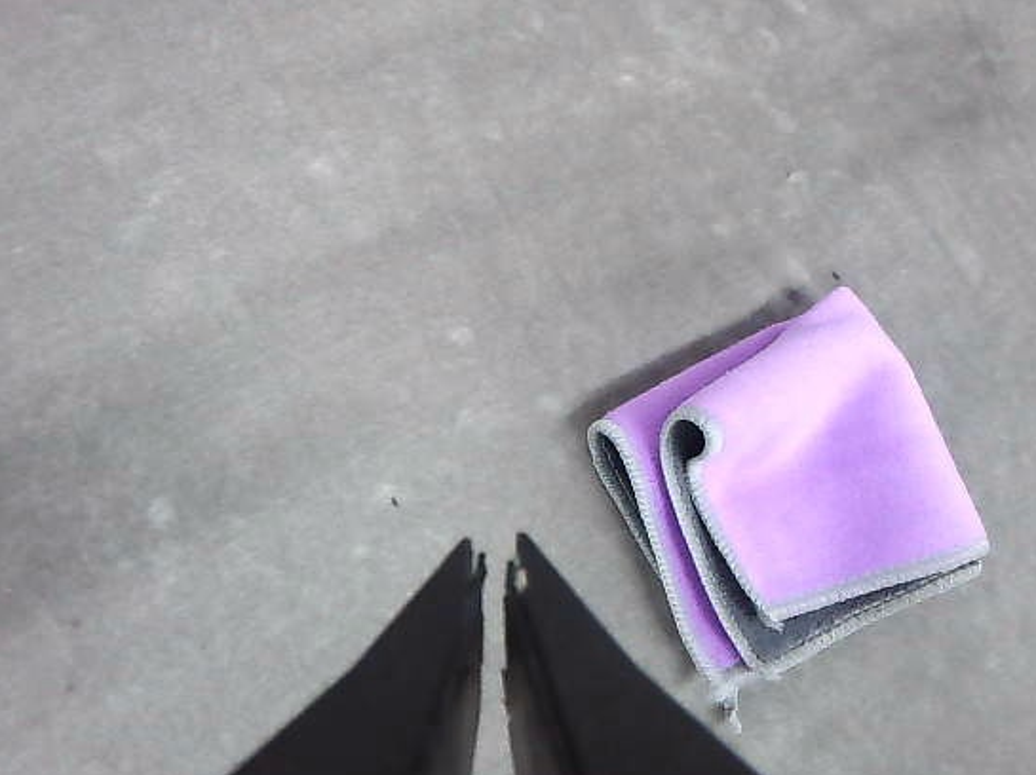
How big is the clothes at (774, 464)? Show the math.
Real size ≈ 11.9 cm
Edges: (717, 354), (859, 627)
Size in pixels = √((859 − 717)² + (627 − 354)²) = 308 px
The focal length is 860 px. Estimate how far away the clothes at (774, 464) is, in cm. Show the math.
Distance from the camera = focal length × real size / size in pixels = 860 × 11.9 / 308 = 33.2 cm
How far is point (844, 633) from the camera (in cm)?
33.6
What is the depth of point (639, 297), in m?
0.367
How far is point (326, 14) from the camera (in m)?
0.374
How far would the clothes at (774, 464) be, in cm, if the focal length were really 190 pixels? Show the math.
Distance from the camera = focal length × real size / size in pixels = 190 × 11.9 / 308 = 7.3 cm
